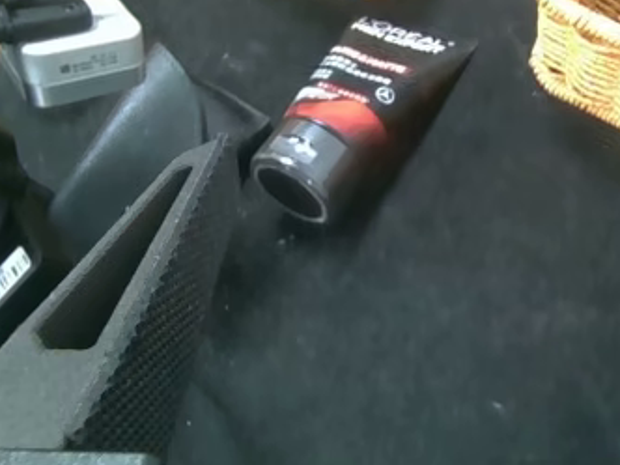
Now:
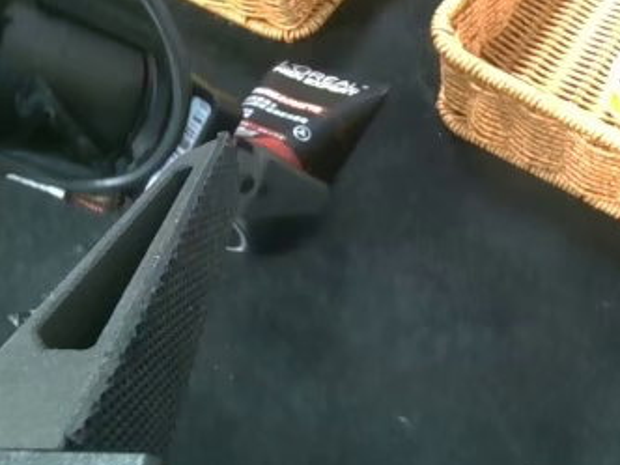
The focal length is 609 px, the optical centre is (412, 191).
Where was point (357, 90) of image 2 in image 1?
[442, 47]
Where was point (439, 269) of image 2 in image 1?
[535, 243]
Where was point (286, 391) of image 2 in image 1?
[371, 370]
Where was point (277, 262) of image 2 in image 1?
[360, 233]
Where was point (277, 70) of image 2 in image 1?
[355, 27]
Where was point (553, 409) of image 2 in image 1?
out of view
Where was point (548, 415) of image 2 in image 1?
out of view
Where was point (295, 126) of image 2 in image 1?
[378, 87]
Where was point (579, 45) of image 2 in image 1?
out of view
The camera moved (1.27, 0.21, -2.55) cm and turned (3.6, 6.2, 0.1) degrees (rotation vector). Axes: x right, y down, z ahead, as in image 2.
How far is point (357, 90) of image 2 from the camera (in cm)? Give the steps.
In image 1: (442, 47)
Lens distortion: small
Corrected for the turn = (442, 47) rotated by (-3.6, -6.2, -0.1) degrees = (376, 87)
Shift in x = 376 - 357 = 19 px
Pixels from centre = 376 - 412 = -36 px
Depth = (focal length * move right - pixels from centre * move ahead) / shift = (609 * 1.27 - (-36) * (-2.55)) / 19 = (773.43 - 91.8) / 19 = 681.63 / 19 = 35.9 cm
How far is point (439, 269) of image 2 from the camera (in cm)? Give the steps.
In image 1: (535, 243)
Lens distortion: small
Corrected for the turn = (535, 243) rotated by (-3.6, -6.2, -0.1) degrees = (468, 281)
Shift in x = 468 - 439 = 29 px
Pixels from centre = 468 - 412 = 56 px
Depth = (focal length * move right - pixels from centre * move ahead) / shift = (609 * 1.27 - 56 * (-2.55)) / 29 = (773.43 - (-142.8)) / 29 = 916.23 / 29 = 31.6 cm
